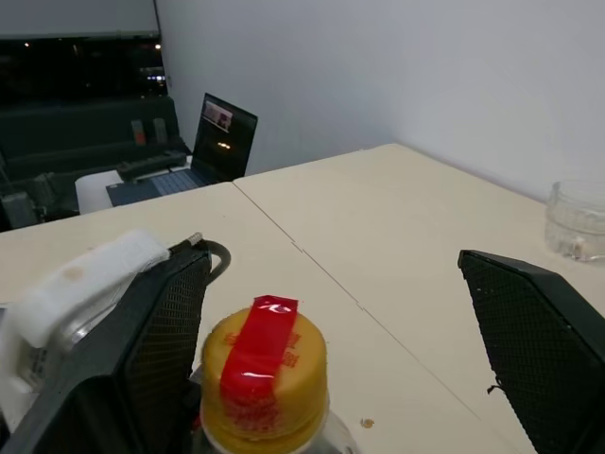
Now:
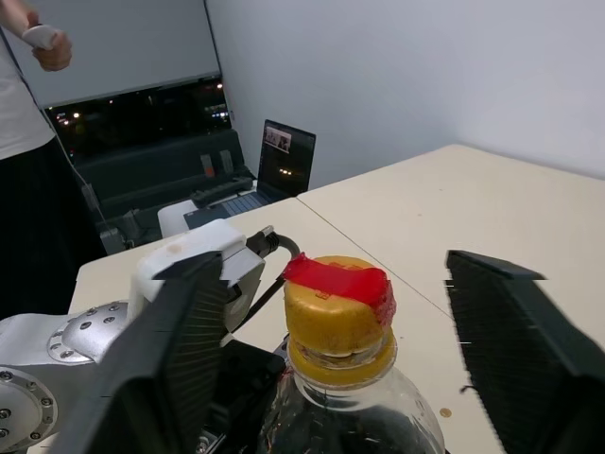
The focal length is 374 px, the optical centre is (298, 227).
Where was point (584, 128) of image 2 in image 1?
[512, 145]
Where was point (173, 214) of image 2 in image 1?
[94, 185]
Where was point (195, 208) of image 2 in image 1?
[119, 180]
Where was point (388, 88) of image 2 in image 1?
[336, 78]
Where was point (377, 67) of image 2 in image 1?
[327, 55]
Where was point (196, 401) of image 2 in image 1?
on the gripper
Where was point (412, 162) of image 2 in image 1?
[353, 157]
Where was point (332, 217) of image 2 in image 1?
[269, 208]
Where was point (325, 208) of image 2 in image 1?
[263, 197]
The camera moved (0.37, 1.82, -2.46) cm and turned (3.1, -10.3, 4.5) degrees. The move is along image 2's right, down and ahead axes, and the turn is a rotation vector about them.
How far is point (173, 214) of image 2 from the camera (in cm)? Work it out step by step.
Same point in image 1: (94, 185)
Lens distortion: small
Without the rotation = (94, 185) rotated by (-3.1, 10.3, -4.5) degrees = (173, 220)
Parallax in y = 220 - 214 = 6 px, too small to triangulate
Depth by eye: about 108.8 cm
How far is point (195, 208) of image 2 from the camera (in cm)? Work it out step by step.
Same point in image 1: (119, 180)
Lens distortion: small
Without the rotation = (119, 180) rotated by (-3.1, 10.3, -4.5) degrees = (194, 214)
Parallax in y = 214 - 208 = 6 px, too small to triangulate
Depth by eye: about 109.7 cm
